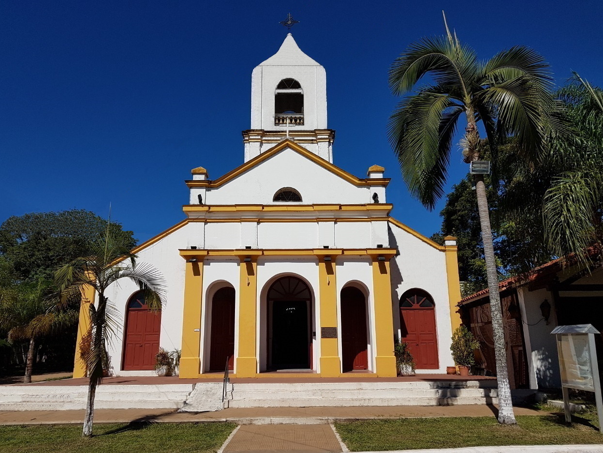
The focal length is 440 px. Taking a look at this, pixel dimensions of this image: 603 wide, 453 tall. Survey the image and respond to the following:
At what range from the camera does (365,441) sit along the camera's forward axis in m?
7.75

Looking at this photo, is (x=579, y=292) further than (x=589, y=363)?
Yes

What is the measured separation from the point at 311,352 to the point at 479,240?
18084 mm

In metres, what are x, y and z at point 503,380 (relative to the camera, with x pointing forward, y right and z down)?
(9.15, 4.17, 3.18)

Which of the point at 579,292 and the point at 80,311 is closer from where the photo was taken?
the point at 579,292

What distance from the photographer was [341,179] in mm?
17068

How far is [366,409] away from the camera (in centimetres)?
1095

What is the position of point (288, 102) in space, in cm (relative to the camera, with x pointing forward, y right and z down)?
(2294, -65, -642)

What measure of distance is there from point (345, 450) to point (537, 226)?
657 cm

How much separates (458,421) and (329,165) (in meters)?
10.4

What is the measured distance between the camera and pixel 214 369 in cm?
1642

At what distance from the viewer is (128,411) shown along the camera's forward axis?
37.0 ft

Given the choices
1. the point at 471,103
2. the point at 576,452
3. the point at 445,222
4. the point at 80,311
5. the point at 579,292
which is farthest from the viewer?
the point at 445,222

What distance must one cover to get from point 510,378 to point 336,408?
5.88 m

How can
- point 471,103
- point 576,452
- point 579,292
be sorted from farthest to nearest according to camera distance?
point 579,292 > point 471,103 > point 576,452

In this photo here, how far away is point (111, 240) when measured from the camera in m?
9.75

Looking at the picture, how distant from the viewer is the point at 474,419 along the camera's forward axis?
952cm

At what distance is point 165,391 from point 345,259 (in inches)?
285

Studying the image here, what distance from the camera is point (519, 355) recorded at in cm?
1300

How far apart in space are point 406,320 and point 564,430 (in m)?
8.61

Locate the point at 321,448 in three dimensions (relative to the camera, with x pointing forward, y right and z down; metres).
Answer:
(7.38, 0.34, 3.69)

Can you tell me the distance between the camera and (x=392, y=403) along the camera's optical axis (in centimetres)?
1149

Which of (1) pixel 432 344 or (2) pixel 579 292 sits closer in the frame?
(2) pixel 579 292
